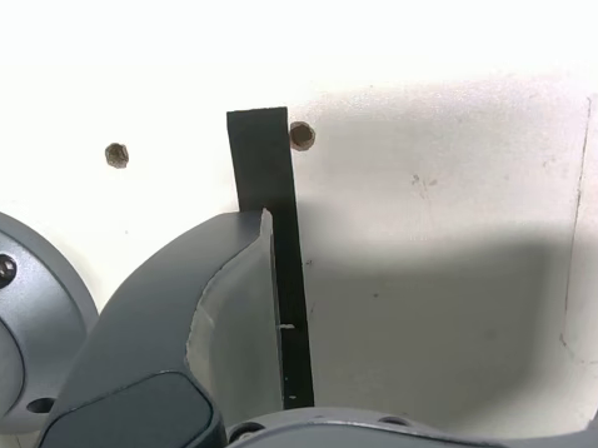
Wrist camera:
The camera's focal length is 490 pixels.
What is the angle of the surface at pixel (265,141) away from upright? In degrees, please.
About 90 degrees
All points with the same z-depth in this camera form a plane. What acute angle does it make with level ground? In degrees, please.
About 20 degrees
